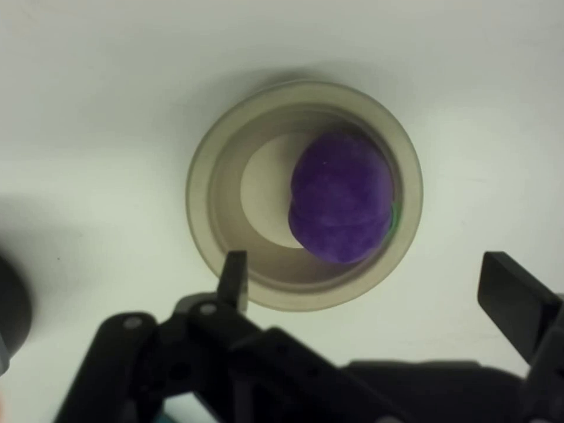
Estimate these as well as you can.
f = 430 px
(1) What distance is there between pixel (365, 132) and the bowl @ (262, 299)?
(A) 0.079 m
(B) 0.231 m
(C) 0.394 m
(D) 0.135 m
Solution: (D) 0.135 m
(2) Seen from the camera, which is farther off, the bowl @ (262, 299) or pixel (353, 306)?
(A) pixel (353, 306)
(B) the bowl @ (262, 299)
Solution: (A) pixel (353, 306)
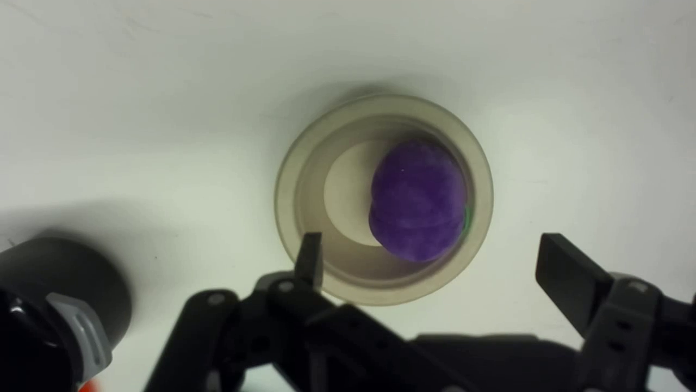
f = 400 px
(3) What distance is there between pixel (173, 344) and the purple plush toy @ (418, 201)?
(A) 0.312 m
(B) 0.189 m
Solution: (B) 0.189 m
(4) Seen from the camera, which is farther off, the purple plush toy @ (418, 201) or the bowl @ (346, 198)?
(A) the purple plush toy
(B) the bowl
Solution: (B) the bowl
